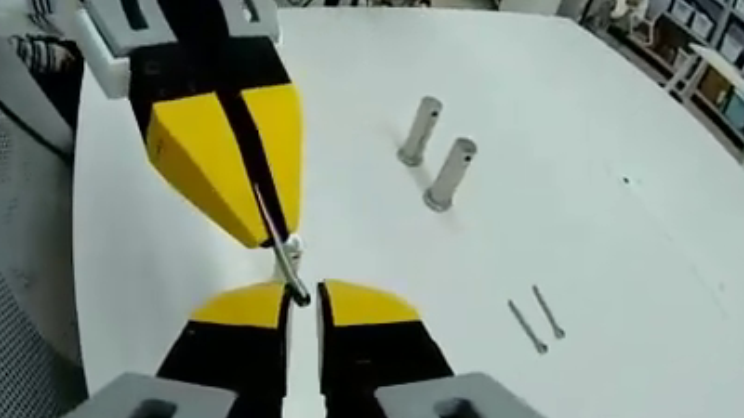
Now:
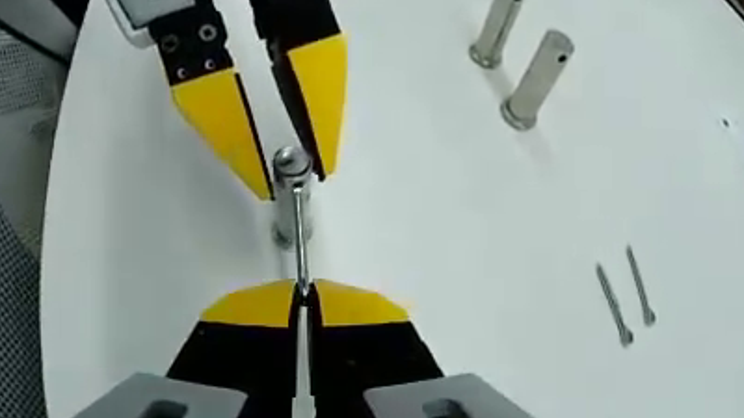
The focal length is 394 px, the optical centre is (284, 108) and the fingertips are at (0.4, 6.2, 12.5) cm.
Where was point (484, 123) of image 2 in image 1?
[410, 208]
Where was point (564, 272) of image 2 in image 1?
[481, 307]
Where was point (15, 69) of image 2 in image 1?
[24, 155]
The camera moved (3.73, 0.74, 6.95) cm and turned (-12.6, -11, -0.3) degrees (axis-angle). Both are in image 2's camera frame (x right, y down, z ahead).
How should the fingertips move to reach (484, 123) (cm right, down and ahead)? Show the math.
Match in image 1: (410, 208)
Lens distortion: too large to triangulate
Estimated depth ≈ 22.0 cm
Right of the camera ≈ 12.3 cm
Down from the camera ≈ 0.9 cm
Offset = (right, down, depth) - fingertips = (12.3, 0.9, 22.0) - (0.4, 6.2, 12.5) = (11.9, -5.3, 9.5) cm
Would the fingertips close on that exact spot? no
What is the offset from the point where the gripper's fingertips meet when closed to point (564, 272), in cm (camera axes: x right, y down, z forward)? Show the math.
Match in image 1: (481, 307)
Lens distortion: too large to triangulate
Estimated depth ≈ 15.4 cm
Right of the camera ≈ 14.6 cm
Down from the camera ≈ 8.5 cm
Offset = (right, down, depth) - fingertips = (14.6, 8.5, 15.4) - (0.4, 6.2, 12.5) = (14.2, 2.3, 2.9) cm
Would the fingertips close on that exact spot? no
